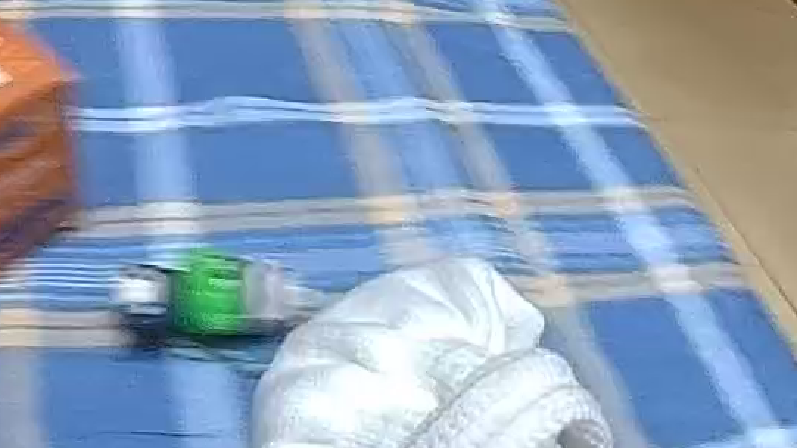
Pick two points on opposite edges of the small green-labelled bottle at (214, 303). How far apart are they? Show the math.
Real size: about 2.4 cm
Opposite edges: (214, 346), (216, 251)
Size in the image = sqrt((216 - 214)^2 + (346 - 251)^2) = 95 px
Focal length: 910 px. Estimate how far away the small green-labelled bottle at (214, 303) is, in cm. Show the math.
Depth = focal length * real size / size in the image = 910 * 2.4 / 95 = 23.0 cm
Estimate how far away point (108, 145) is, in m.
0.264
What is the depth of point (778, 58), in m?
1.868
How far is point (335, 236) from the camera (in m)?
0.262
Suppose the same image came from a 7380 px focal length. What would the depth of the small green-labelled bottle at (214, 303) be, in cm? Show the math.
Depth = focal length * real size / size in the image = 7380 * 2.4 / 95 = 186.4 cm
